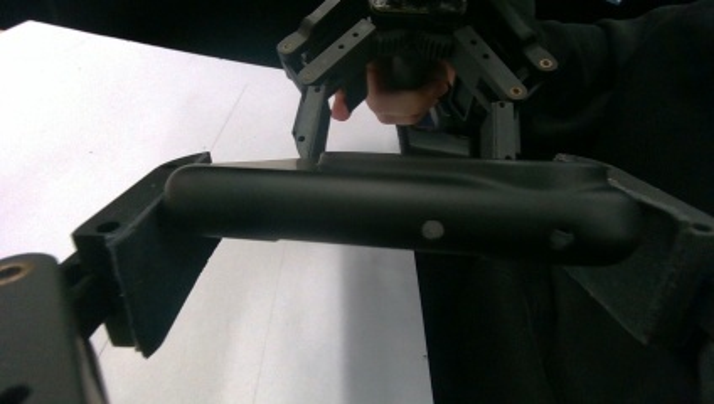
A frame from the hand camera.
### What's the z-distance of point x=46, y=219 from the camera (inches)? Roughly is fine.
11 in

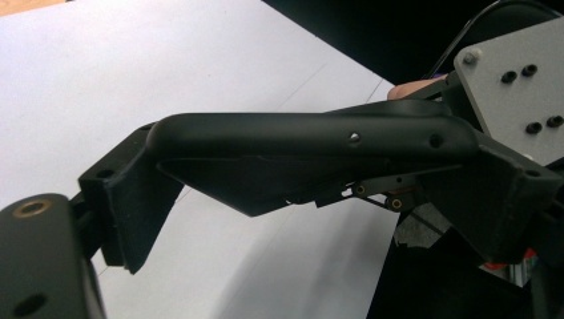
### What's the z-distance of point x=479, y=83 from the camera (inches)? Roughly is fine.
5 in

